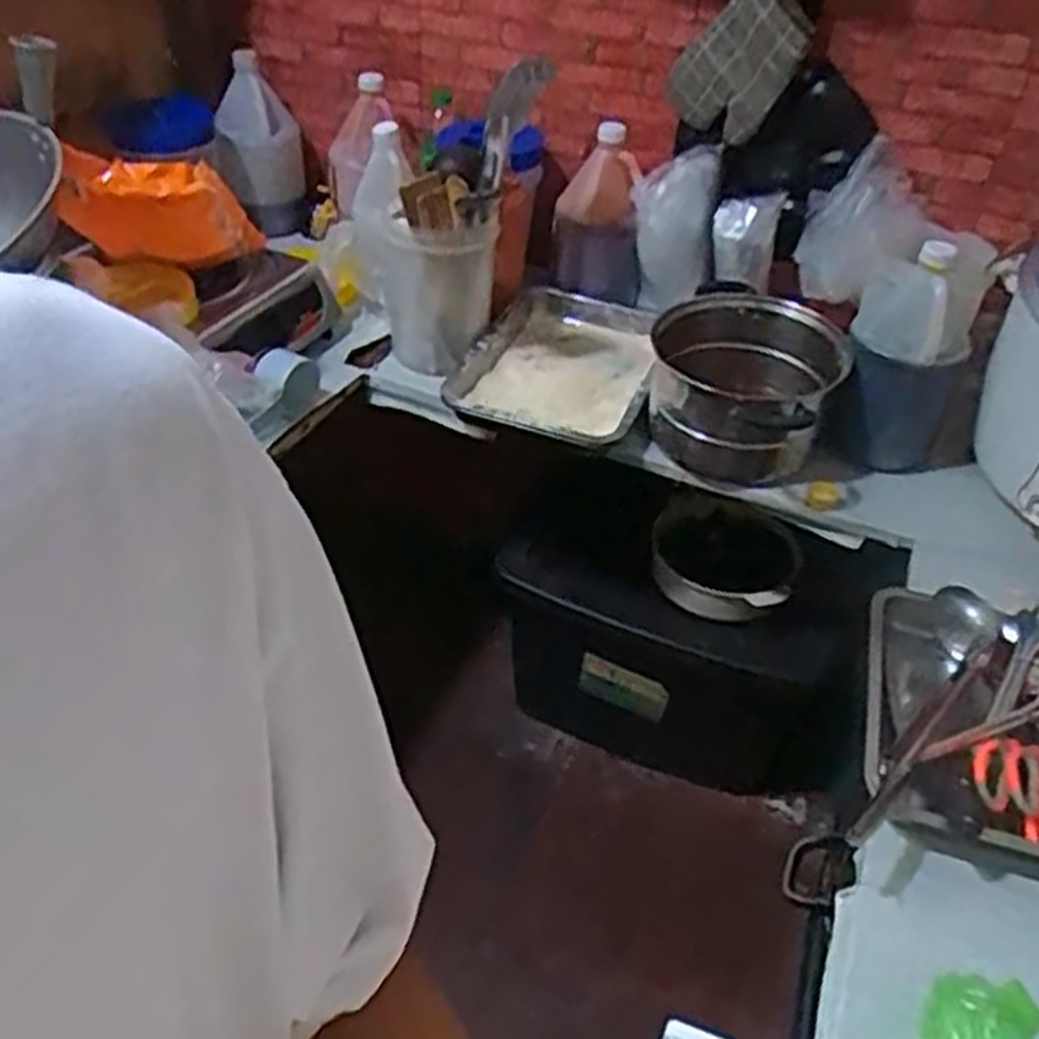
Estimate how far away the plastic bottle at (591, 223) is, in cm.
151.1
